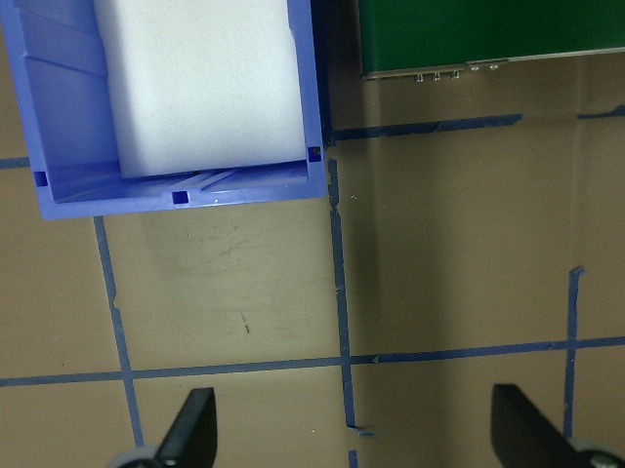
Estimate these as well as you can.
Ranking pixel (146, 329) and pixel (95, 168) by distance from the camera, which comes out farther?
Pixel (146, 329)
Ranking pixel (212, 364) and pixel (606, 71) by distance from the camera, which comes out farther?
Pixel (212, 364)
Ranking pixel (343, 416) and pixel (546, 148) by distance from the camera, which comes out farther?
Pixel (343, 416)
Distance of pixel (328, 325) from the lens?
47.9 centimeters
